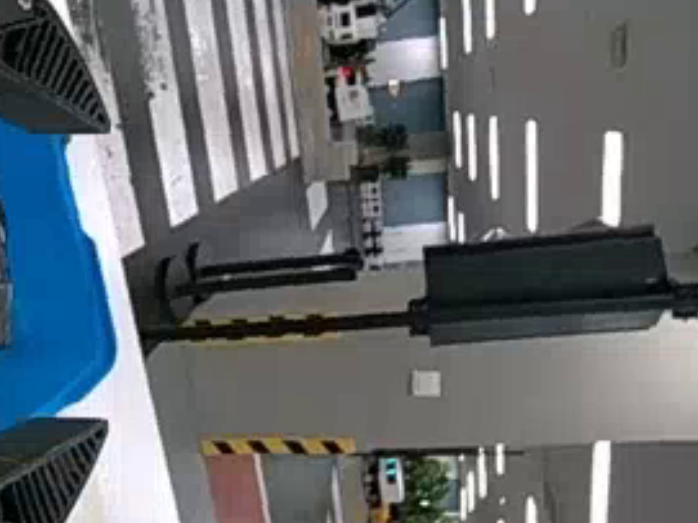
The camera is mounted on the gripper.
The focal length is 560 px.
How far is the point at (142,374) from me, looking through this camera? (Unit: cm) 70.2 cm
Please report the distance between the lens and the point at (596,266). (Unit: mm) 1768 mm
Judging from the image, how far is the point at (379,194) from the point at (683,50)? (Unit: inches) 342.1 in
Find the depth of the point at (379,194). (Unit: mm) 11866 mm
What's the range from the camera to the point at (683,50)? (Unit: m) 3.268 m
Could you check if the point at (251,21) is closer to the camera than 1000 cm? yes
